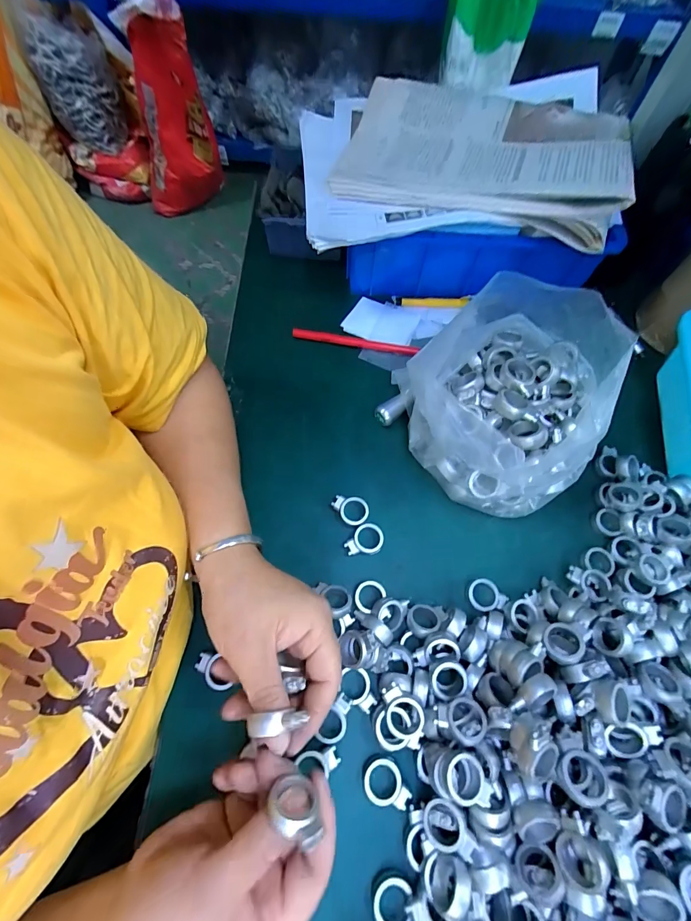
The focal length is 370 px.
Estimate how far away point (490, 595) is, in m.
0.309
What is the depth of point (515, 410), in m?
0.272
